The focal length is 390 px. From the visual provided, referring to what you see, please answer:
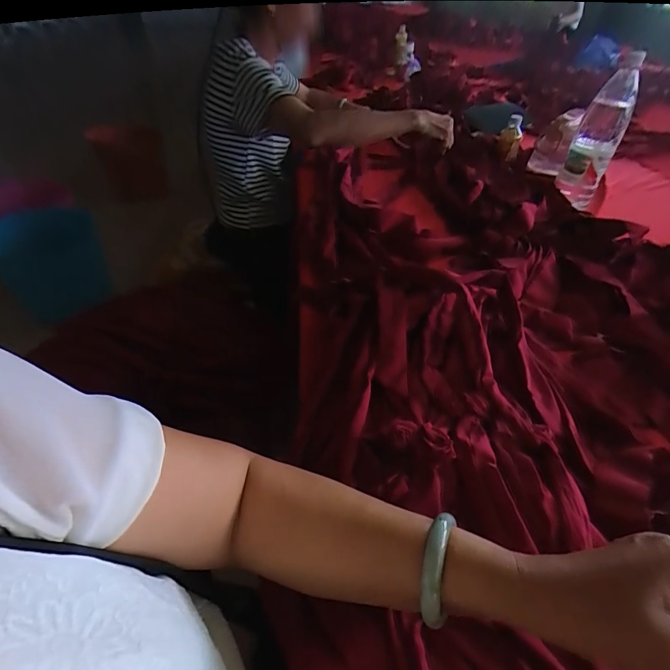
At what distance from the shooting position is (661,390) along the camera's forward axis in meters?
0.50

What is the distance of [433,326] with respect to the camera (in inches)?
18.33

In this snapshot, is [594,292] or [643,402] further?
[594,292]

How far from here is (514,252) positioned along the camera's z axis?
2.246 feet

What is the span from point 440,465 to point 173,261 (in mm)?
1228

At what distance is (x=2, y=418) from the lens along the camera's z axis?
0.594ft

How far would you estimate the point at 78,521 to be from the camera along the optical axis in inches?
7.69

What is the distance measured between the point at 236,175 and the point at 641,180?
1136 mm

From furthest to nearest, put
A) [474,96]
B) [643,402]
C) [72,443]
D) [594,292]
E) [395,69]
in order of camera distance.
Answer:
[395,69], [474,96], [594,292], [643,402], [72,443]

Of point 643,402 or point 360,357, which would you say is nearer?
point 360,357

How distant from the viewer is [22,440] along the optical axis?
184 millimetres

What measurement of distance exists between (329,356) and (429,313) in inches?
5.24

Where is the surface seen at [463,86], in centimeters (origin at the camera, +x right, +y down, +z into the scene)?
(54.4, -105.1, 164.6)

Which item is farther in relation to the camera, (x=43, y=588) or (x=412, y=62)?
(x=412, y=62)

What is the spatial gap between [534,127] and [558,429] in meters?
1.28

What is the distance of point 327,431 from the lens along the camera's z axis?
1.346 ft

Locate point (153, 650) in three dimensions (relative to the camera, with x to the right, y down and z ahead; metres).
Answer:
(-0.088, 0.152, 0.188)

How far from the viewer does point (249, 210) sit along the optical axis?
1.12 m

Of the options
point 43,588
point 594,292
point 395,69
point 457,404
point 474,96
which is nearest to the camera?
point 43,588

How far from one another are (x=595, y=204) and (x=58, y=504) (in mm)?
1145

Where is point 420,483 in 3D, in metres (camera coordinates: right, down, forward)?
(0.076, 0.132, 0.344)

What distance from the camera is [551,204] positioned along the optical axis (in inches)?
35.35

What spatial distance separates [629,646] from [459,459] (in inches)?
6.50
